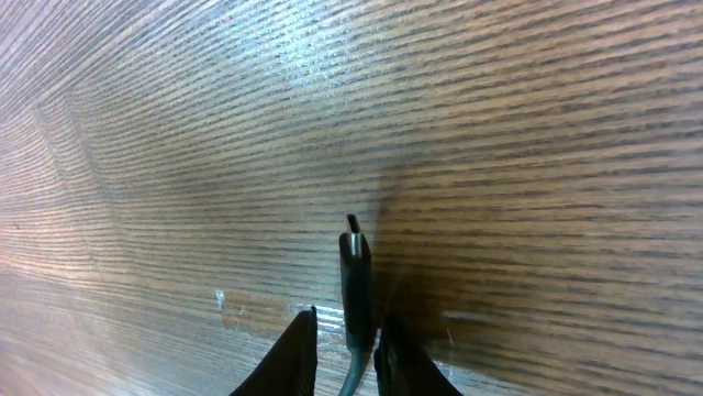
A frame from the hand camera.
> How do the point at column 62, row 217 and the charger at column 354, row 264 compare, which is closer to the camera?
The charger at column 354, row 264 is nearer the lens.
> Is the point at column 68, row 228 nearer than 16 inches to the camera or not?
Yes
> When you look at this picture and think about how far things are from the camera, which would you say is nearer, the point at column 319, row 241 or the point at column 186, row 362?
The point at column 319, row 241 is closest.
> Between the point at column 624, row 308 and the point at column 254, row 364, what's closest to the camera?
The nearer one is the point at column 624, row 308.
> What's the z-distance of the point at column 64, row 132 from the camera?
Roughly 6.6 inches from the viewpoint.
